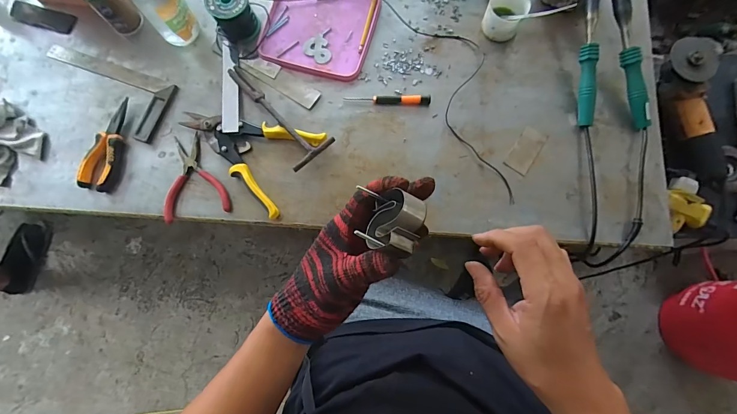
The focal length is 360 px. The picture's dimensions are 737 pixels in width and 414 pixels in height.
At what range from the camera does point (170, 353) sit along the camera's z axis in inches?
48.95

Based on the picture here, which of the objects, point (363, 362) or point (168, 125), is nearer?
point (363, 362)

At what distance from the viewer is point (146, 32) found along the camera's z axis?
2.109 ft

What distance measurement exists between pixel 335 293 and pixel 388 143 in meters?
0.343

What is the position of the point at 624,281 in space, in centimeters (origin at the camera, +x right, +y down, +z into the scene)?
(91.0, 26.6, 126.9)

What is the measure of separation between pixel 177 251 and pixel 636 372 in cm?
166.2

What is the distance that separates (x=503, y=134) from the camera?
23.17 inches

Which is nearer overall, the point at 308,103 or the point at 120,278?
the point at 308,103

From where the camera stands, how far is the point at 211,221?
22.55 inches

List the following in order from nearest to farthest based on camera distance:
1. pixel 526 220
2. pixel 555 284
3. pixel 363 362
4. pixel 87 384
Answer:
pixel 555 284
pixel 363 362
pixel 526 220
pixel 87 384

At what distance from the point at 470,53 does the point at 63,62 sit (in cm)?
71.9

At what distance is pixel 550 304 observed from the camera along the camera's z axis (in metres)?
0.262

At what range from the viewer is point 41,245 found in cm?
130.2

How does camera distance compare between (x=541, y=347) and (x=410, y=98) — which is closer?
(x=541, y=347)

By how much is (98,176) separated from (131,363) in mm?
960

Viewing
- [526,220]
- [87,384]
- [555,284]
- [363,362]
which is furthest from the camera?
[87,384]

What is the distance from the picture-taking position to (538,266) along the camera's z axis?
272 mm

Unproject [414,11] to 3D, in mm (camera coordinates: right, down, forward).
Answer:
(82, -350, 638)

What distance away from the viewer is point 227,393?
1.042 feet

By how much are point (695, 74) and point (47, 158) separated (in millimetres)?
1191

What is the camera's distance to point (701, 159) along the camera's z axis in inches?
27.96

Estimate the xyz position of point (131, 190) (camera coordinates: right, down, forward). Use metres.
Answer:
(-0.389, -0.027, 0.586)

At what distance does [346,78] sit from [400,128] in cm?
13.0
